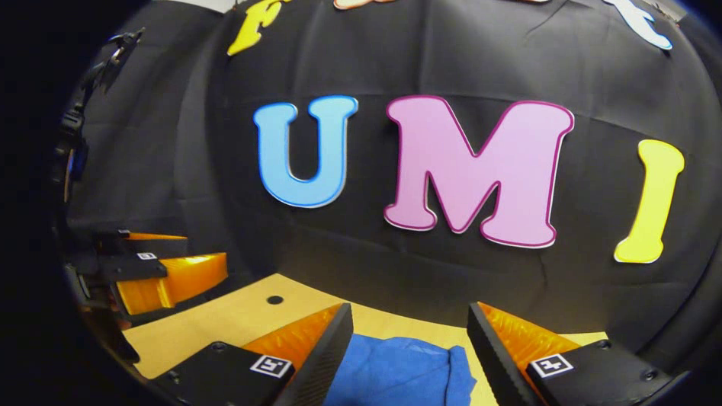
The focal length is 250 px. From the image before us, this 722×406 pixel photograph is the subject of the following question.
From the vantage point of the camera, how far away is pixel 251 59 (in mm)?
605

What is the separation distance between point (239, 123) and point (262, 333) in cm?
68.8

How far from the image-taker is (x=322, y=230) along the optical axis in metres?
0.637

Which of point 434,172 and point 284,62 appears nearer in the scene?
point 434,172

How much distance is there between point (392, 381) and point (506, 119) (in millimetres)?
603

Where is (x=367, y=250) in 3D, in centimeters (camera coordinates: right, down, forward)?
(1.3, 13.3, 58.8)

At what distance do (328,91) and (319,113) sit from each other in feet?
0.206

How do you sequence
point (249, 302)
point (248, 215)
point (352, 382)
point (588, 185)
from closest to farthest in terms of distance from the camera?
point (588, 185), point (352, 382), point (249, 302), point (248, 215)

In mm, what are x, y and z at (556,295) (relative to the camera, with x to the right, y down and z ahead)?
(418, 240, 376)

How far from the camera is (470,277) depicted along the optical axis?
47.0cm

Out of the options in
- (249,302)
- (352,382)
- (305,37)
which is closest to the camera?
(352,382)

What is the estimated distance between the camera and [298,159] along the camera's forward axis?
61.1cm

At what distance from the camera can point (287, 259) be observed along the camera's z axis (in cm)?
75.8

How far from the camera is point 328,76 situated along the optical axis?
1.696ft

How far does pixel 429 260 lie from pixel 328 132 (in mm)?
405

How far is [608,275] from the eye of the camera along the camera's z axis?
299 mm

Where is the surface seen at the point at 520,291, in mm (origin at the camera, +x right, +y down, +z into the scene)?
(338, 225, 419)

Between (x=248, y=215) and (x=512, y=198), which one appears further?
(x=248, y=215)

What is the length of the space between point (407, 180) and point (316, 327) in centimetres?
40.5

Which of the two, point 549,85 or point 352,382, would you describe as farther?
point 352,382

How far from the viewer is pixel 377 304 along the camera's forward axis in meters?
0.632

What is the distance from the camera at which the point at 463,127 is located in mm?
402

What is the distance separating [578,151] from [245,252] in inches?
42.94
